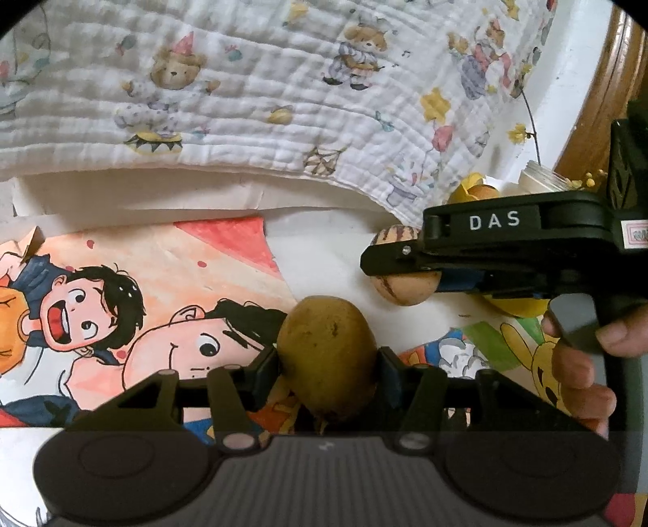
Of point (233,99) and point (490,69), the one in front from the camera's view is point (233,99).
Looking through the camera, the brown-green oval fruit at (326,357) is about 14.0cm away.
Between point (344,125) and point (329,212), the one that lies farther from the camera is point (329,212).
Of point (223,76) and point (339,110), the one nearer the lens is point (223,76).
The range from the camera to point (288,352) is 14.8cm.
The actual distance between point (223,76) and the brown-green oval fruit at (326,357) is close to 16.9cm.
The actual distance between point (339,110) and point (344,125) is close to 1.3cm.
